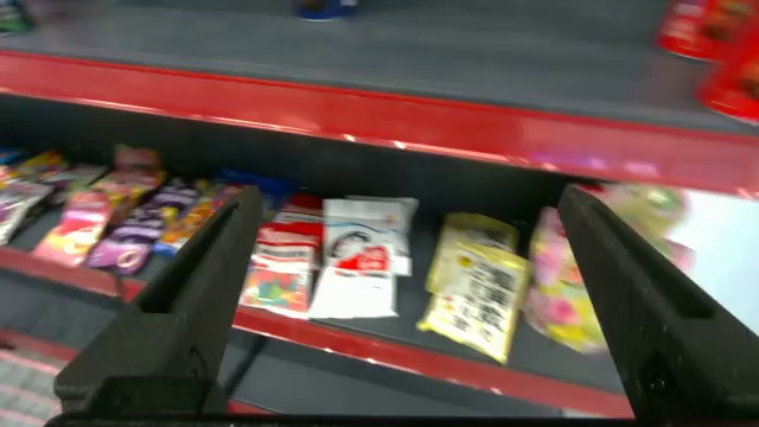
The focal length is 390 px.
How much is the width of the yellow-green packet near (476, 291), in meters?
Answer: 0.123 m.
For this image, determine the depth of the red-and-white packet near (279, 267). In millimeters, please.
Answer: 672 mm.
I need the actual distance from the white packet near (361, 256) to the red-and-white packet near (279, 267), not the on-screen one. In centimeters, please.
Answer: 14.2 cm.
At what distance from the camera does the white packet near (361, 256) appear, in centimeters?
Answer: 66.7 cm.
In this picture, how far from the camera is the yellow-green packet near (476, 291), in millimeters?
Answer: 636 mm.
